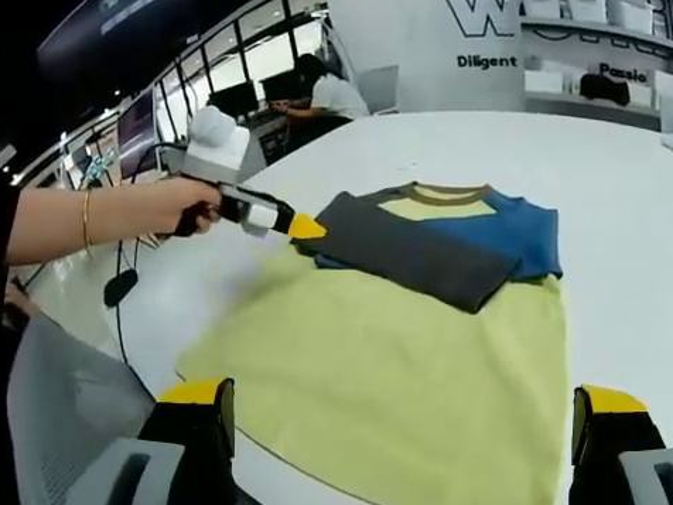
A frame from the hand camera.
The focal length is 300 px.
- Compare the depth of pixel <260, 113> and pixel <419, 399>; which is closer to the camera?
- pixel <419, 399>
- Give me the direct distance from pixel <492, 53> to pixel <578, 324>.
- roughly 8.7 feet
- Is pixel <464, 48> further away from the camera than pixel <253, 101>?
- no
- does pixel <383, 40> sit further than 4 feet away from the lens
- yes
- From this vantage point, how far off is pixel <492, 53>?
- roughly 6.1 feet
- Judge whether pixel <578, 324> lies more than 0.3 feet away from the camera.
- yes
